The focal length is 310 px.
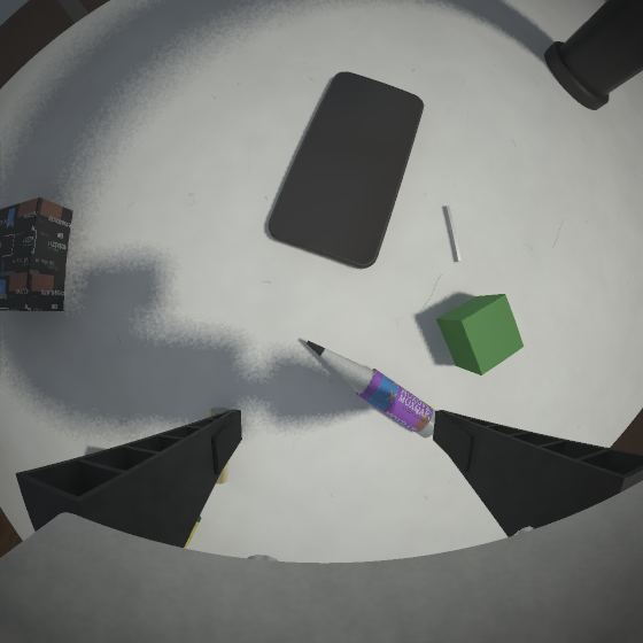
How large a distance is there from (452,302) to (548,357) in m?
0.10

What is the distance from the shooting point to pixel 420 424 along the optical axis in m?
0.17

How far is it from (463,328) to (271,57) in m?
0.24

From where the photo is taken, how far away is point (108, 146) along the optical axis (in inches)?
6.94

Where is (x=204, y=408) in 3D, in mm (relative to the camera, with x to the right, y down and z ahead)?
(-75, 56, 186)

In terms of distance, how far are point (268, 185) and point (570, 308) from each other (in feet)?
0.81

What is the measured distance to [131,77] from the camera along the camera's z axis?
17.4cm

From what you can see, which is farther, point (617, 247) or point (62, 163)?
point (617, 247)

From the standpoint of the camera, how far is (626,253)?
19.8 centimetres

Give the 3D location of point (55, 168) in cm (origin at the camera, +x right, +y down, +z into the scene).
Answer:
(-22.7, -13.1, 17.4)

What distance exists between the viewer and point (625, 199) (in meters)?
0.20

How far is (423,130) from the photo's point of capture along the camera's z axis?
0.611ft

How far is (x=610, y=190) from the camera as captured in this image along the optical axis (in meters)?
0.20

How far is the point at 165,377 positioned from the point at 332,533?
0.16m

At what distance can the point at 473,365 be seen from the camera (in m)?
0.16
